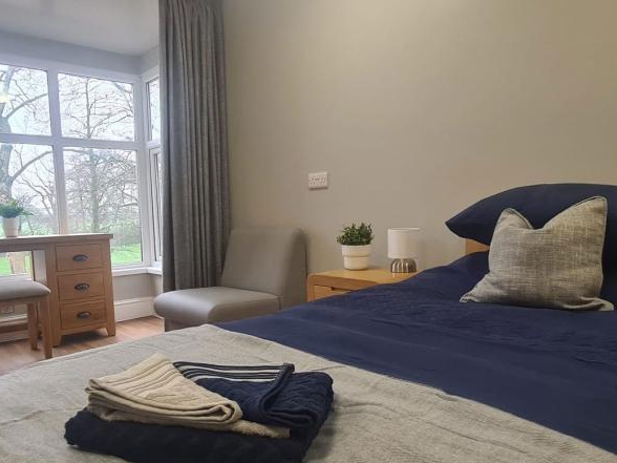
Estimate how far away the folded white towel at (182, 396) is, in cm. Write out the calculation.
Opposite edges: (88, 408), (288, 430)
True span ≈ 31.3 cm
Apparent span = √((288 - 88)² + (430 - 408)²) = 201 px
Focal length ≈ 490 px
Distance = focal length · true span / apparent span = 490 · 31.3 / 201 = 76.3 cm
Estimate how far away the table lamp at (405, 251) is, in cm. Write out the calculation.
Opposite edges: (403, 228), (403, 274)
True span ≈ 23.9 cm
Apparent span = 274 - 228 = 46 px
Distance = focal length · true span / apparent span = 490 · 23.9 / 46 = 254.6 cm
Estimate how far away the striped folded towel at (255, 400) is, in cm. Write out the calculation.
Opposite edges: (182, 375), (331, 378)
True span ≈ 24.7 cm
Apparent span = √((331 - 182)² + (378 - 375)²) = 149 px
Distance = focal length · true span / apparent span = 490 · 24.7 / 149 = 81.2 cm
